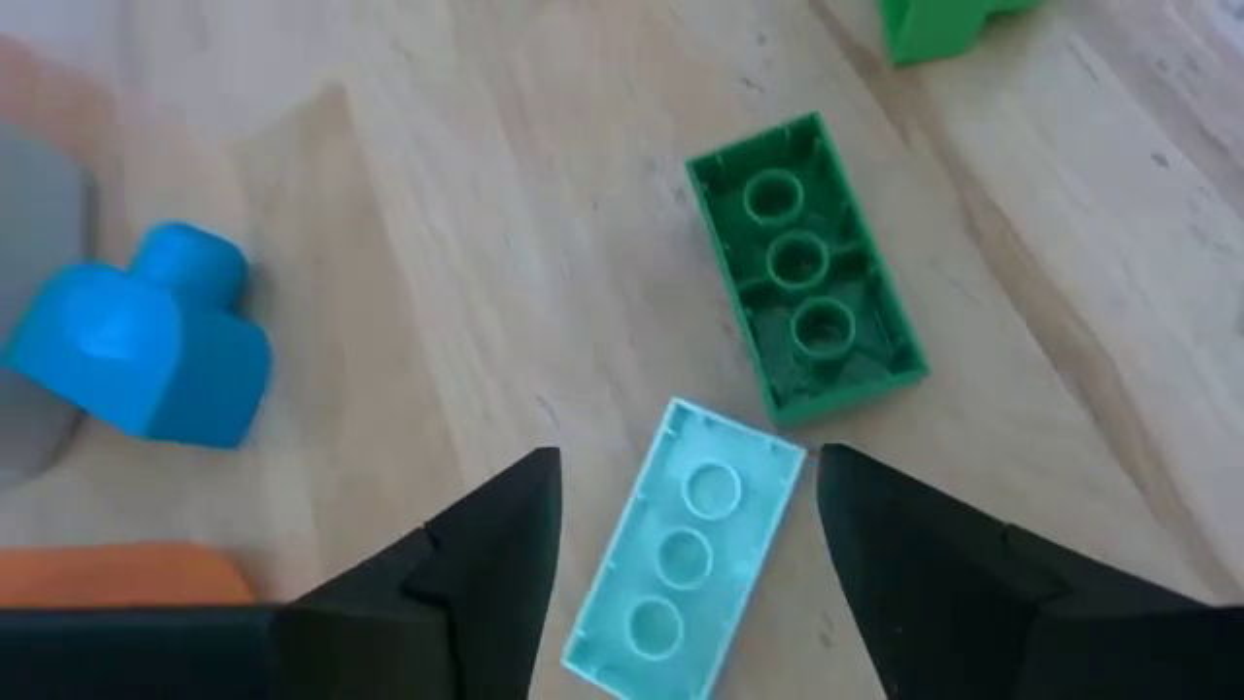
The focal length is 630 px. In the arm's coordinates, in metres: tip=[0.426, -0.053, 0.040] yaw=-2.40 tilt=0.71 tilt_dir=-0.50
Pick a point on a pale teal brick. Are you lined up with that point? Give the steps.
Pale teal brick: pixel (685, 560)
Spot straight below the gripper: (711, 484)
Error right in the image ~ -0.006 m
Error up in the image ~ -0.016 m
Image right, in the arm's axes = (cos(yaw), sin(yaw)) = (cos(-2.40), sin(-2.40)) = (-0.737, -0.675)
Image up, in the arm's axes = (-sin(yaw), cos(yaw)) = (0.675, -0.737)
Move = error right * image right + error up * image up = -0.006 * (-0.737, -0.675) + (-0.016) * (0.675, -0.737) = (-0.006, 0.016) m
Goal = tip + move = (0.426, -0.053) + (-0.006, 0.016) = (0.420, -0.037) m
Length of the move = sqrt((-0.006)**2 + 0.016**2) = 0.017 m
Lined up (within 0.02 m)? 0.017 < 0.02, so yes
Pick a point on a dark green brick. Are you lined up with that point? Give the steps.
Dark green brick: pixel (807, 263)
Spot straight below the gripper: (711, 484)
Error right in the image ~ 0.024 m
Error up in the image ~ 0.047 m
Image right, in the arm's axes = (cos(yaw), sin(yaw)) = (cos(-2.40), sin(-2.40)) = (-0.737, -0.675)
Image up, in the arm's axes = (-sin(yaw), cos(yaw)) = (0.675, -0.737)
Move = error right * image right + error up * image up = 0.024 * (-0.737, -0.675) + 0.047 * (0.675, -0.737) = (0.014, -0.051) m
Goal = tip + move = (0.426, -0.053) + (0.014, -0.051) = (0.440, -0.104) m
Length of the move = sqrt(0.014**2 + (-0.051)**2) = 0.053 m
Lined up (within 0.02 m)? 0.053 >= 0.02, so no
